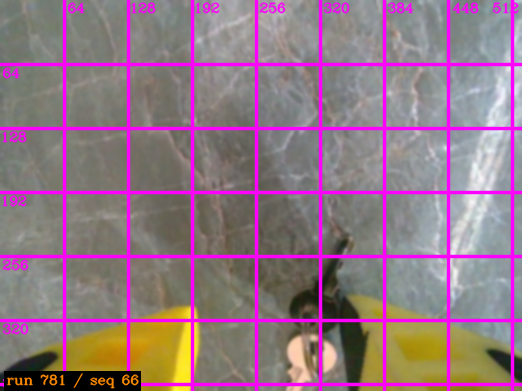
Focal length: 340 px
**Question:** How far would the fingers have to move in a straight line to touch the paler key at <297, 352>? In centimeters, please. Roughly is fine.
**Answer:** 2

